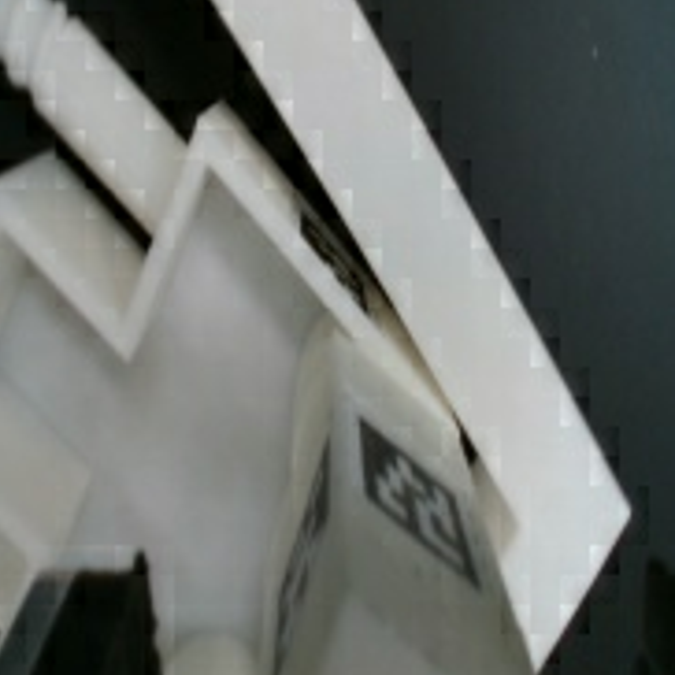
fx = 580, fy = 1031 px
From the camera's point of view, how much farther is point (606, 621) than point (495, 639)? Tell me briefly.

Estimated 9.7 cm.

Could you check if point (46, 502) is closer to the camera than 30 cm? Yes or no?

Yes.

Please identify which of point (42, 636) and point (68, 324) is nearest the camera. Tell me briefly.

It's point (42, 636).

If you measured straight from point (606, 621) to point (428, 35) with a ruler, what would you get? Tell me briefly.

Roughly 11.4 cm.

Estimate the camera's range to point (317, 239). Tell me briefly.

14.0 cm.

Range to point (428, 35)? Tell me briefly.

14.9 cm or so.

